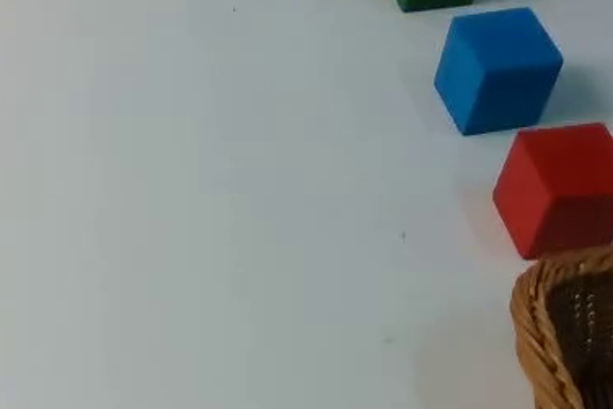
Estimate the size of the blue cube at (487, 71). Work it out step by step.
Physical span ≈ 7.4 cm
Edges: (436, 78), (561, 63)
Span in pixels = √((561 - 436)² + (78 - 63)²) = 126 px
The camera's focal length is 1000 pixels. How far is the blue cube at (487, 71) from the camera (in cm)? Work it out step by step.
Depth = focal length · physical span / span in pixels = 1000 · 7.4 / 126 = 58.7 cm
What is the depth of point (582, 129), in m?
0.535
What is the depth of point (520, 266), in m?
0.544
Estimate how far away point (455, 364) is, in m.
0.505
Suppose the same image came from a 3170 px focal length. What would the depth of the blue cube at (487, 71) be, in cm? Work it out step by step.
Depth = focal length · physical span / span in pixels = 3170 · 7.4 / 126 = 186.2 cm
